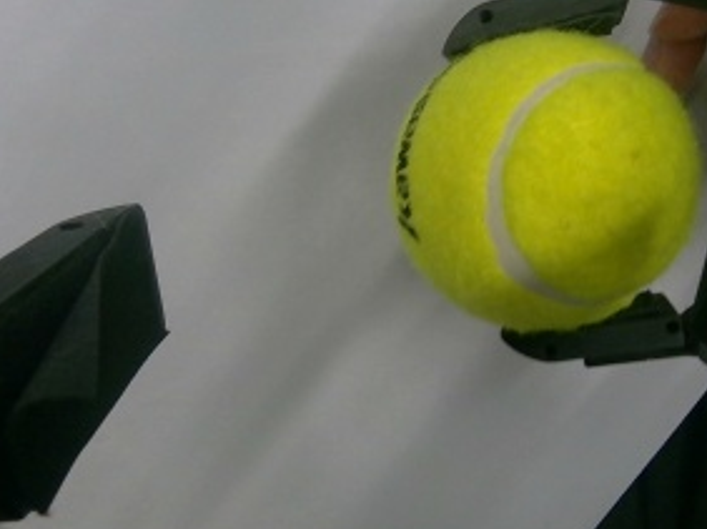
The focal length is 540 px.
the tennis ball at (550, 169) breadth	5.4 cm
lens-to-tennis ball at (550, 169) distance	8.9 cm
